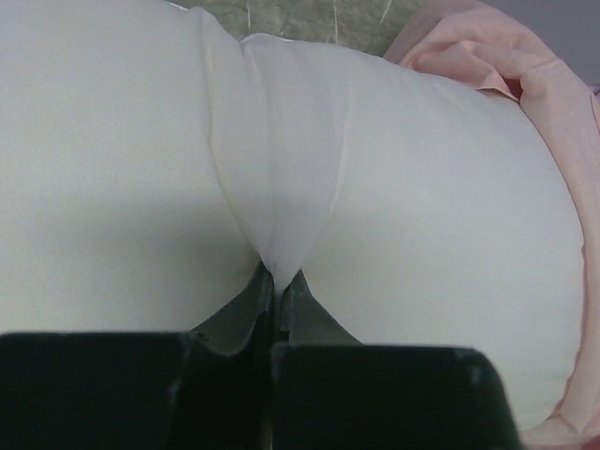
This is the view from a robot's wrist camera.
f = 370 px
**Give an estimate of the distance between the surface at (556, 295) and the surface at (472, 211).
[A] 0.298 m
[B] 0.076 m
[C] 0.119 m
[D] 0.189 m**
B

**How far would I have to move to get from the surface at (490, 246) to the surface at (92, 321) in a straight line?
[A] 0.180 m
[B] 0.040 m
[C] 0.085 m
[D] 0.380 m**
A

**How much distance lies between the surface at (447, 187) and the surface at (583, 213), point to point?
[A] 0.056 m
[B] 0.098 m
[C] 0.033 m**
B

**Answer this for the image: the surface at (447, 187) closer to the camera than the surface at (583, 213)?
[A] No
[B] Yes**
B

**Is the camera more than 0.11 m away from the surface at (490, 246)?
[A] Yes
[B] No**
A

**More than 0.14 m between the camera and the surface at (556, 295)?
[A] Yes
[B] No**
A

